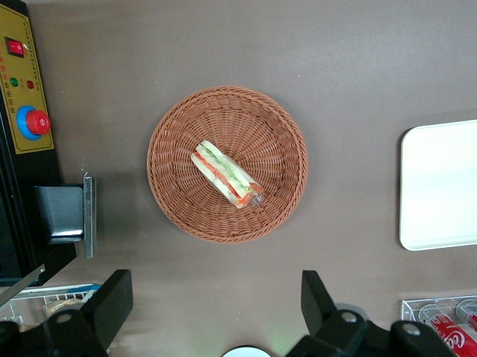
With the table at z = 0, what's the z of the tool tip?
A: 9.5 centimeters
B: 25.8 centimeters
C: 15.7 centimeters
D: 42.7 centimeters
D
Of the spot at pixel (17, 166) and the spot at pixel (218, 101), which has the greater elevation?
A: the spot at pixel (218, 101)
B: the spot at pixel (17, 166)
B
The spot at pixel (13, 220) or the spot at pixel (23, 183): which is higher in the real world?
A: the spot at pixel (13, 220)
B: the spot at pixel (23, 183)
A
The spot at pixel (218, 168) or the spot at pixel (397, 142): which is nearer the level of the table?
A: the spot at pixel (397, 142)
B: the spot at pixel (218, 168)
A
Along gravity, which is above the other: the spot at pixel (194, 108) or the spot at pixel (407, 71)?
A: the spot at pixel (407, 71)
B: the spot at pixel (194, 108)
B
